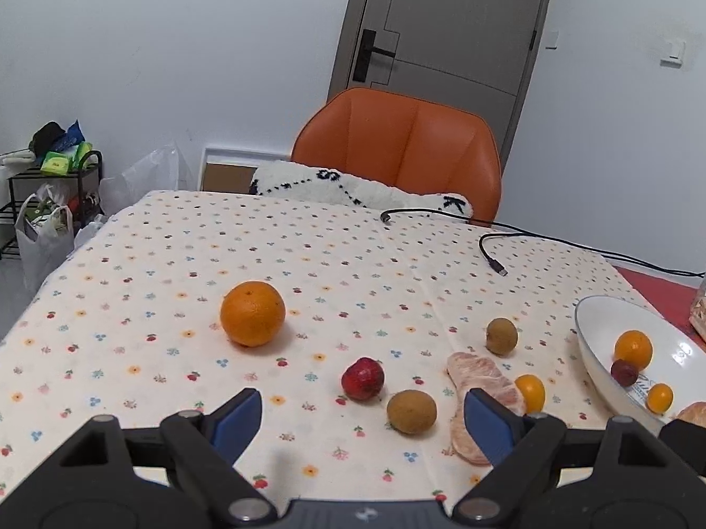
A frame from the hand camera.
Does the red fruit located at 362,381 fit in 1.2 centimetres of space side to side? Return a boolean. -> false
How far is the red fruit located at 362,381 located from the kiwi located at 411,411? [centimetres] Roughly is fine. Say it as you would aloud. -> three centimetres
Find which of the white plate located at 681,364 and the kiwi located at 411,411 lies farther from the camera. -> the white plate
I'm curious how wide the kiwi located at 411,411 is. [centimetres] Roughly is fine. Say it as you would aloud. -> three centimetres
